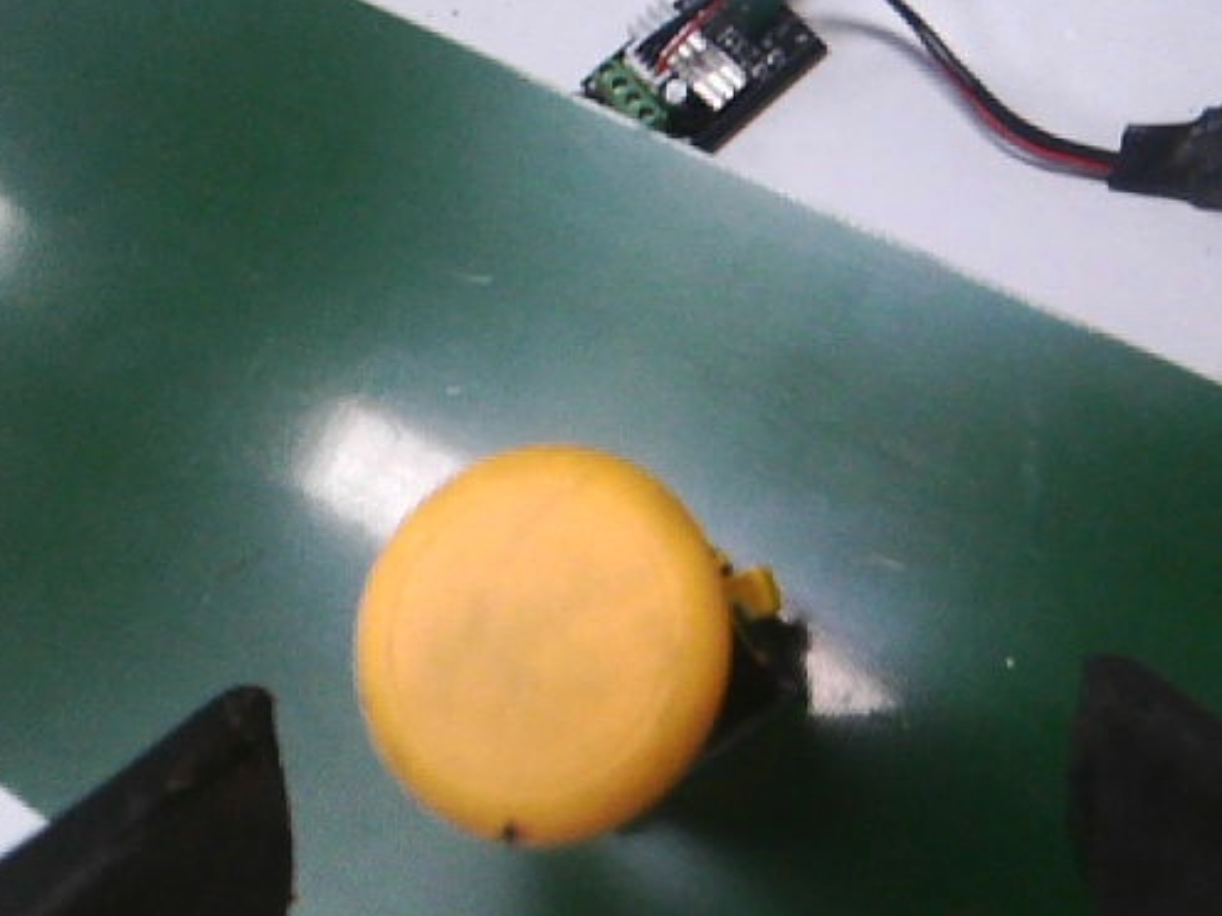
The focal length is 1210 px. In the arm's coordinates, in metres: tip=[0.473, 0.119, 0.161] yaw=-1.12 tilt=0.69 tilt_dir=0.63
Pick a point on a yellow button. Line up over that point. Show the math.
Yellow button: pixel (544, 611)
Going straight down, the gripper lands at: (697, 769)
Error right in the image ≈ -0.014 m
Error up in the image ≈ 0.015 m
Image right, in the arm's axes = (cos(yaw), sin(yaw)) = (cos(-1.12), sin(-1.12)) = (0.436, -0.900)
Image up, in the arm's axes = (-sin(yaw), cos(yaw)) = (0.900, 0.436)
Move = error right * image right + error up * image up = -0.014 * (0.436, -0.900) + 0.015 * (0.900, 0.436) = (0.007, 0.019) m
Goal = tip + move = (0.473, 0.119) + (0.007, 0.019) = (0.480, 0.138) m
Distance to move = sqrt(0.007^2 + 0.019^2) = 0.02025 m
Lined up before moving (within 0.02 m)? 0.02025 >= 0.02, so no
